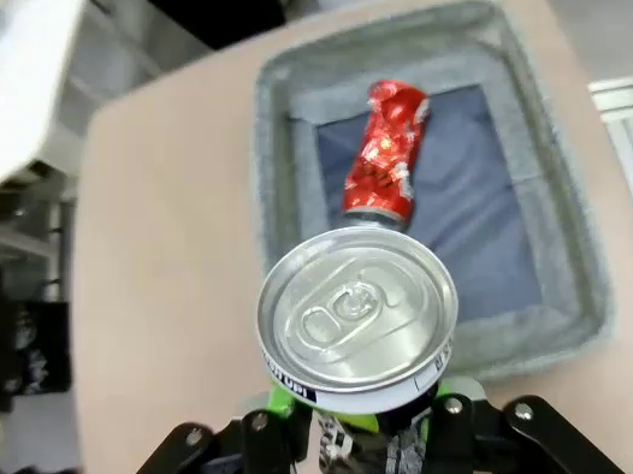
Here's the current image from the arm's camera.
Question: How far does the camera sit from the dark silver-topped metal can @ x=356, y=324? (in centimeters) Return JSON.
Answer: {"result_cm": 11.6}

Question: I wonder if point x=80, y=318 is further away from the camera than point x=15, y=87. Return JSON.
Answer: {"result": false}

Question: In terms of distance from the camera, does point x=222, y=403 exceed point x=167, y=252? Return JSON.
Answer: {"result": false}

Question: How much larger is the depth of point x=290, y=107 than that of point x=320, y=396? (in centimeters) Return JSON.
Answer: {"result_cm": 29.2}

